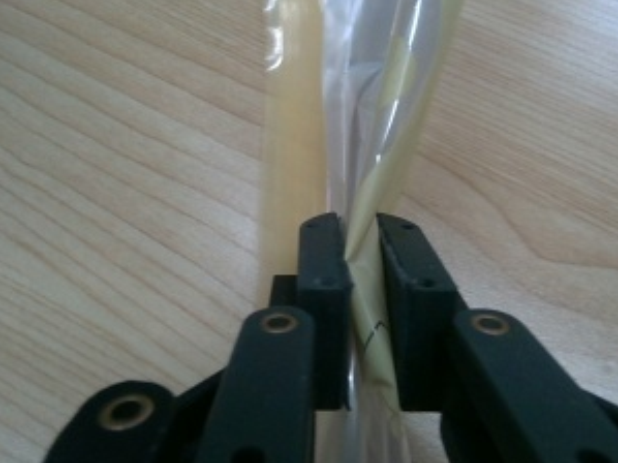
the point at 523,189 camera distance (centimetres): 12
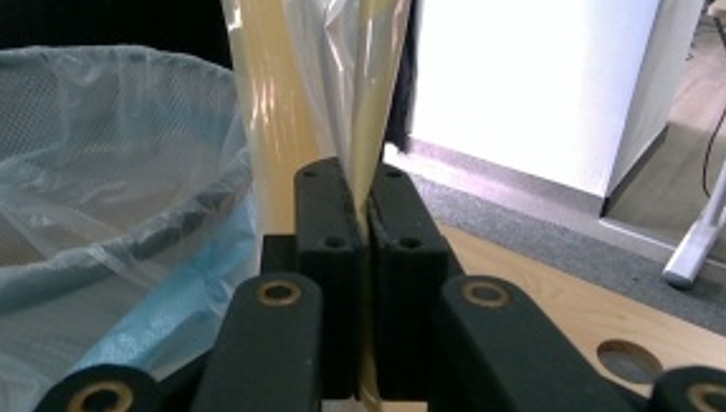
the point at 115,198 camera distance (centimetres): 34
